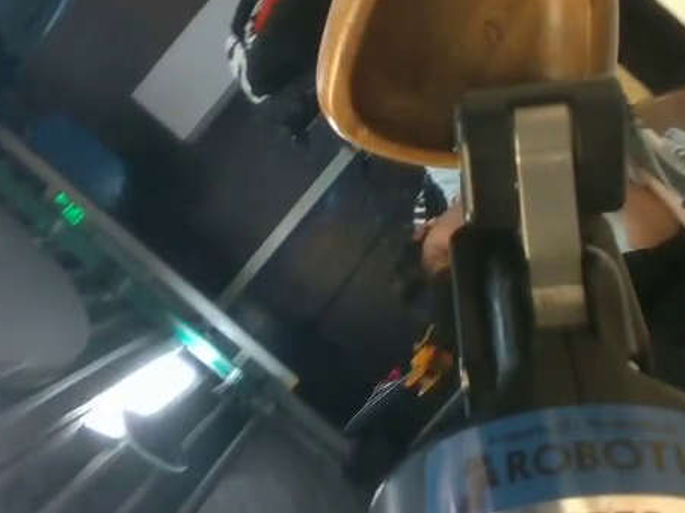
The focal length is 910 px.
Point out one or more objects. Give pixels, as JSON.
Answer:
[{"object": "cup", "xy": [471, 14]}]

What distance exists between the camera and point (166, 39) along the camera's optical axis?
16.483 ft

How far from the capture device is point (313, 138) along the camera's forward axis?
4965 millimetres

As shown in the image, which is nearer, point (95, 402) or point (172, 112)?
point (95, 402)

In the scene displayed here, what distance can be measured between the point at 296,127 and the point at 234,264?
1.062 meters

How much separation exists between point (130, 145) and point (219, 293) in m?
0.944

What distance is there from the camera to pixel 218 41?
5.048 metres

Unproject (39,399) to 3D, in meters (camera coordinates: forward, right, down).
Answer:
(3.469, -1.114, 0.527)

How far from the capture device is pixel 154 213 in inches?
202.43

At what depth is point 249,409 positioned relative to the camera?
478.6cm

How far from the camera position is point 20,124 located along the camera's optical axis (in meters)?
4.857

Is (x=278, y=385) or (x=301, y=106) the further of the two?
(x=278, y=385)

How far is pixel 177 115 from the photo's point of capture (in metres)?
5.109

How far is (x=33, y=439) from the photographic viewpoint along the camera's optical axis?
3.193m

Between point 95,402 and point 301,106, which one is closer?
point 95,402

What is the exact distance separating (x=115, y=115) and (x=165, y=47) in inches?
17.98

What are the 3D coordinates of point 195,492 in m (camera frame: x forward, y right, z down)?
(3.757, -0.594, 0.957)

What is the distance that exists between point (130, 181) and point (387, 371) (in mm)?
1722
